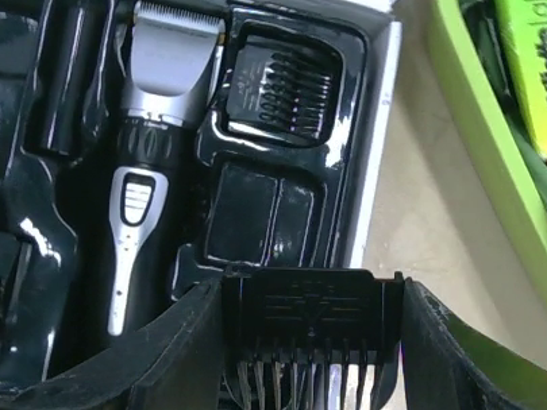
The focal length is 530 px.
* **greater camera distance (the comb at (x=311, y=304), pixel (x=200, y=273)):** pixel (x=200, y=273)
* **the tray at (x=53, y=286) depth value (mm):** 235
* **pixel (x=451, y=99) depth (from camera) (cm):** 27.6
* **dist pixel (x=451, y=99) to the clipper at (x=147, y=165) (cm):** 15.8
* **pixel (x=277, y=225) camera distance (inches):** 9.8
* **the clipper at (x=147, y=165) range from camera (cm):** 24.2
